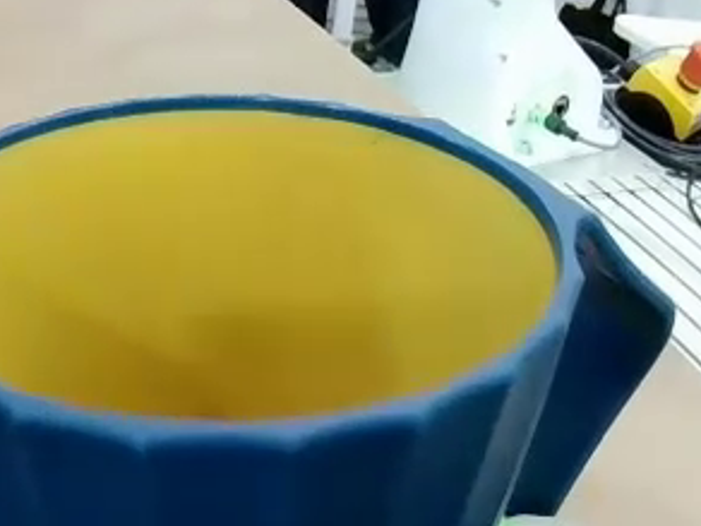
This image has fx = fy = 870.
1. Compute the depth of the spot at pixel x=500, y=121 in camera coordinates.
0.713 meters, roughly.
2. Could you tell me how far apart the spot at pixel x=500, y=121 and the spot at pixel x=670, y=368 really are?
Roughly 0.450 meters.
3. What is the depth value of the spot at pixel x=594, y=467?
That's 0.244 meters.
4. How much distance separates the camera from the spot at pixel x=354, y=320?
The spot at pixel x=354, y=320 sits about 0.130 meters away.
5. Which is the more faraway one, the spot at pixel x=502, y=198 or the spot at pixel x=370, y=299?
The spot at pixel x=370, y=299 is further.
